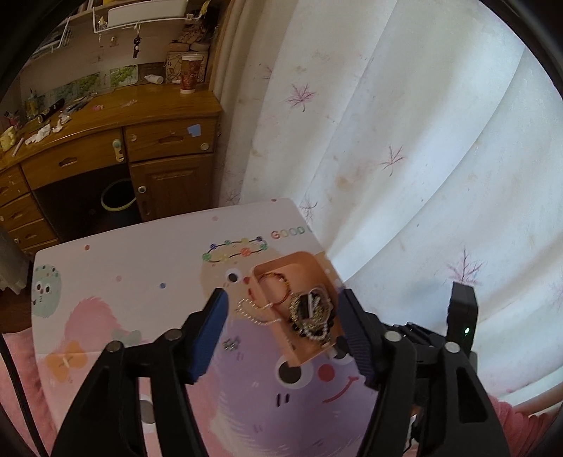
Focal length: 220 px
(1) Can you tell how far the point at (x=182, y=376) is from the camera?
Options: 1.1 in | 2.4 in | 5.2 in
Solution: 2.4 in
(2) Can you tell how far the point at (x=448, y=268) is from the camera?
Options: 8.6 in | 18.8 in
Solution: 8.6 in
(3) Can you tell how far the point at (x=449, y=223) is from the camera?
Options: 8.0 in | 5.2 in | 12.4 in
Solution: 8.0 in
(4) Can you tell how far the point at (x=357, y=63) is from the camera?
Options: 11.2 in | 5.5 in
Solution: 11.2 in
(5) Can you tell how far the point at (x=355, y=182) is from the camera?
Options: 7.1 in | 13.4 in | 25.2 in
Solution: 13.4 in
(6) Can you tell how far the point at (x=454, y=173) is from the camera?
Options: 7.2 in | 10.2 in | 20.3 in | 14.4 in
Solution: 7.2 in
